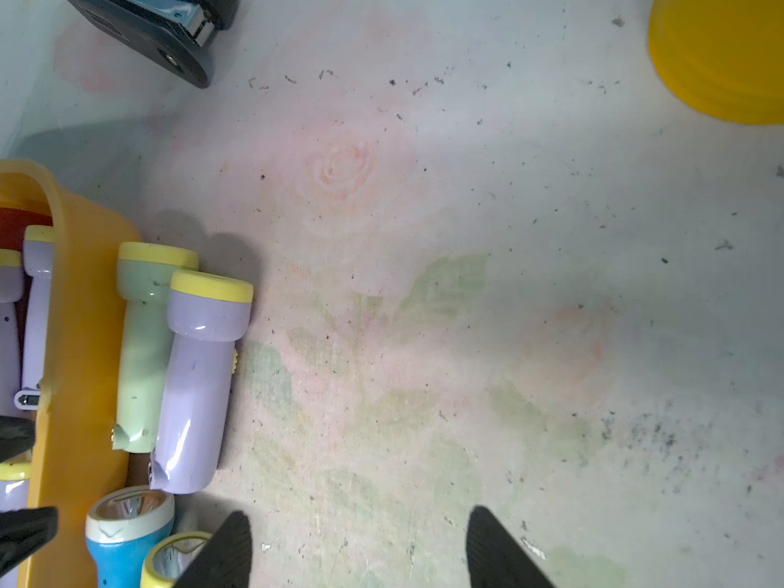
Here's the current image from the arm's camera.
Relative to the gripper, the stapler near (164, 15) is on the left.
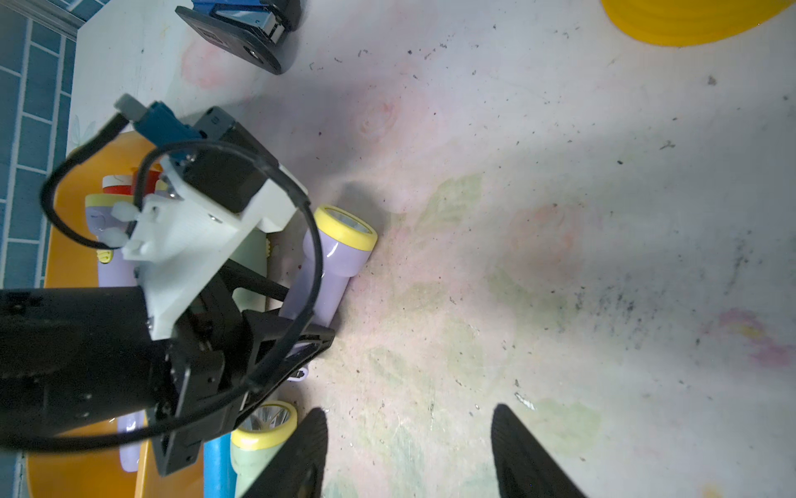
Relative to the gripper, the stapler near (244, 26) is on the left.
